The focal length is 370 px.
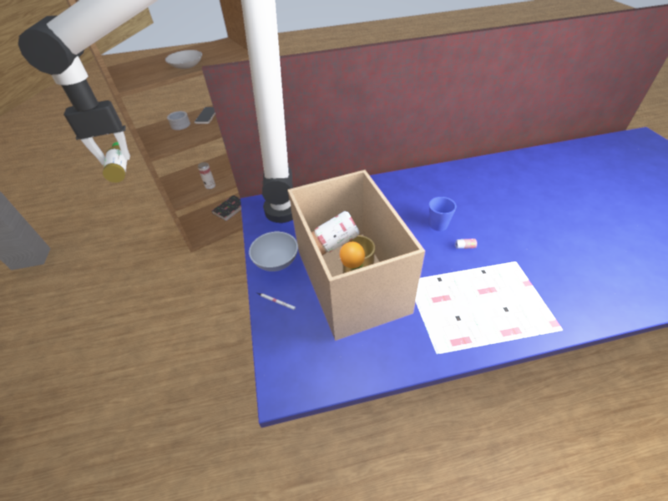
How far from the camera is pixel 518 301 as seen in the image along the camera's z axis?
2.964 feet

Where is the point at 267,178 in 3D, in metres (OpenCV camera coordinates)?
(-0.187, -0.204, 1.053)

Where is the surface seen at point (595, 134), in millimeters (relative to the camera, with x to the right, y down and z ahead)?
(1041, -463, 1482)

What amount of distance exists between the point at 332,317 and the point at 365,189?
0.348 m

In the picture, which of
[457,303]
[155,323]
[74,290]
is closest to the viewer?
[457,303]

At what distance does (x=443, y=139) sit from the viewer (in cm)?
134.0

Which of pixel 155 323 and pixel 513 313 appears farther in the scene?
pixel 155 323

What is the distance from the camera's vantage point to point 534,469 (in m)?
1.270

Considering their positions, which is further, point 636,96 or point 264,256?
point 636,96

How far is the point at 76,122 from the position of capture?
2.898 ft

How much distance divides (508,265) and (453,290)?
0.176 m

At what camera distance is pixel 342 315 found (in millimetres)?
792

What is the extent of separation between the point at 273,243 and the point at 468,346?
22.48 inches

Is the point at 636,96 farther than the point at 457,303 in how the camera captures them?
Yes

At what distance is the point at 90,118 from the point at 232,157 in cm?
40.6

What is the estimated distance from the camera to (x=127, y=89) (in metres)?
1.433

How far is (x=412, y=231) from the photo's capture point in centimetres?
108.6

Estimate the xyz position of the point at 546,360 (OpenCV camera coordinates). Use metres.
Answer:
(0.874, 0.452, 1.533)

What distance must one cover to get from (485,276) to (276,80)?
0.703 metres

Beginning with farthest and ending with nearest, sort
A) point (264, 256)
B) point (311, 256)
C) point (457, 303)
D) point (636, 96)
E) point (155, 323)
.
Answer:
point (155, 323) → point (636, 96) → point (264, 256) → point (457, 303) → point (311, 256)

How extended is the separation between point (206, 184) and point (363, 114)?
1.036m

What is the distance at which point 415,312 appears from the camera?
89.7 centimetres

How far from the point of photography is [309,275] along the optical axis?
968mm
